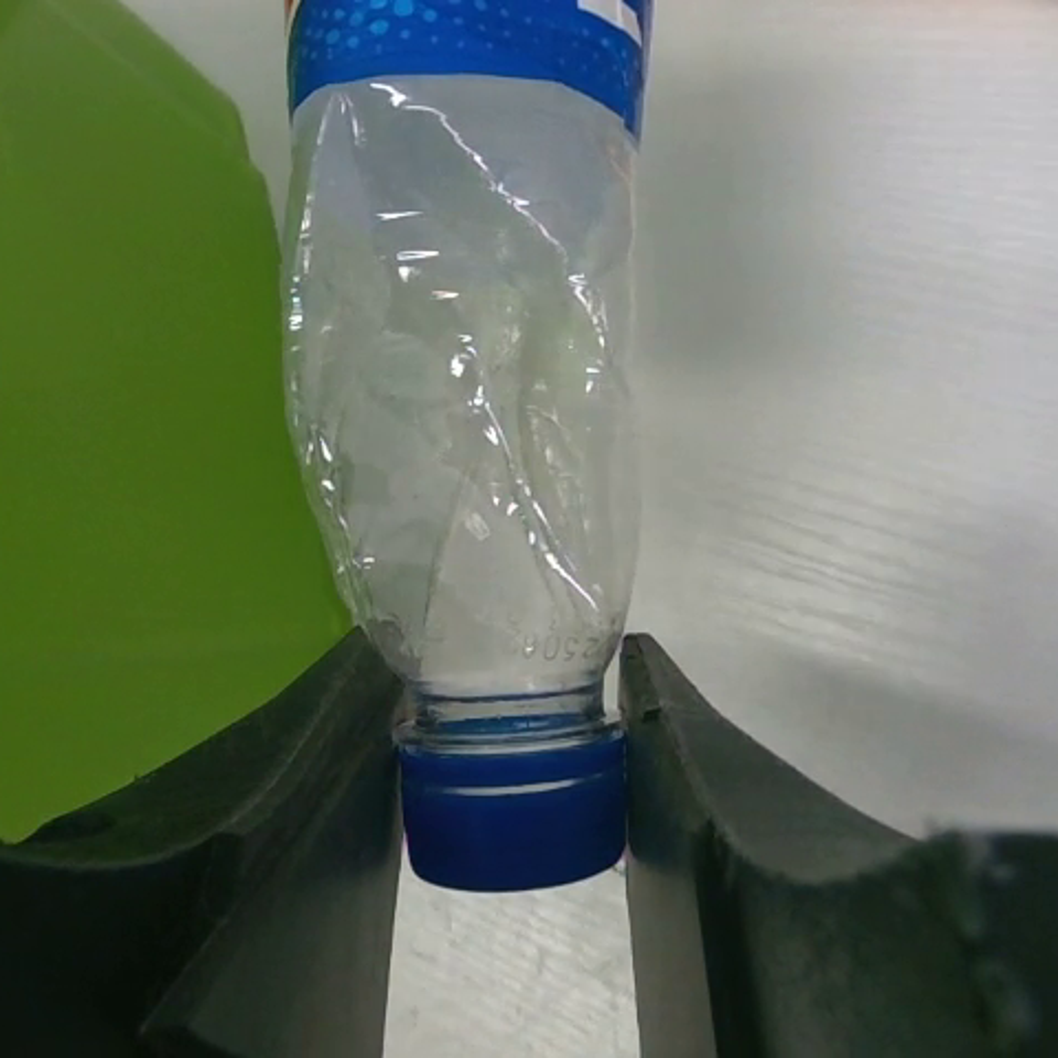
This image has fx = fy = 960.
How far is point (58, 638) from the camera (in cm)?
17.2
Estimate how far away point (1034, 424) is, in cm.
20.5
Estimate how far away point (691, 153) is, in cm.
24.0
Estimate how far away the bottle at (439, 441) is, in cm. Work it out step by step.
Real size: about 4.0 cm
Opposite edges: (295, 438), (628, 447)
Size in pixels = sqrt((628 - 295)^2 + (447 - 438)^2) = 333 px
Distance from the camera = focal length * real size / size in pixels = 960 * 4.0 / 333 = 11.5 cm
